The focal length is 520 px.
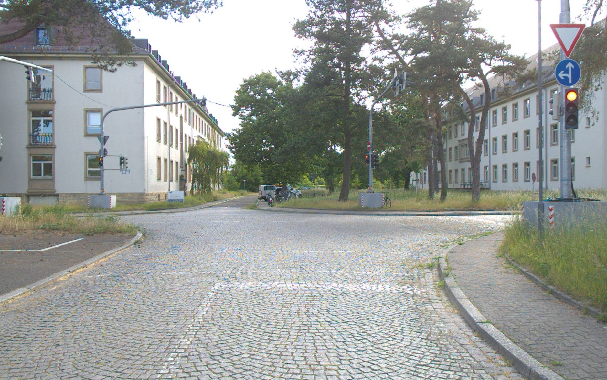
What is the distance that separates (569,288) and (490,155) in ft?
221

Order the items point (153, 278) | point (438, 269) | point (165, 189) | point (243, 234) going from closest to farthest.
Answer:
point (153, 278), point (438, 269), point (243, 234), point (165, 189)

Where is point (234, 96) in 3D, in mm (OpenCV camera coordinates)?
(-7005, -8934, 52741)

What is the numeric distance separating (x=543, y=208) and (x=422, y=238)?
483 cm

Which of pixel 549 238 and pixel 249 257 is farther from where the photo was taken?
pixel 249 257

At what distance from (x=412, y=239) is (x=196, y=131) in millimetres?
60316

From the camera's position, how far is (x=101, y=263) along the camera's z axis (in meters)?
11.4

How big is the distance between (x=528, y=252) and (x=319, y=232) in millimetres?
8650

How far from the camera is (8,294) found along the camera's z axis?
7.94 meters

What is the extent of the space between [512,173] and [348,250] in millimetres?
56826

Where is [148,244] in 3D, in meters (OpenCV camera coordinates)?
(-4.29, 1.44, 14.50)

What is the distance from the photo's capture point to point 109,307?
6.89m

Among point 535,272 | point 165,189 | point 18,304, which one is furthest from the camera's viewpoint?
point 165,189

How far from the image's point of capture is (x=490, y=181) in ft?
231

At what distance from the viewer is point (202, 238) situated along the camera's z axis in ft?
52.2

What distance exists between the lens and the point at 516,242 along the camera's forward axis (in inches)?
453

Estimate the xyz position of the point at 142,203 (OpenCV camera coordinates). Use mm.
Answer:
(-13417, 1045, 43698)

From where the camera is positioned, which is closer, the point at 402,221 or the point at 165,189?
the point at 402,221

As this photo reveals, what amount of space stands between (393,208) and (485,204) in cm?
587

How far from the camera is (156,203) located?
42.2m

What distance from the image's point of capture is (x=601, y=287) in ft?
19.9

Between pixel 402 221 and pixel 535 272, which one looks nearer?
pixel 535 272

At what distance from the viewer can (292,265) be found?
33.3ft
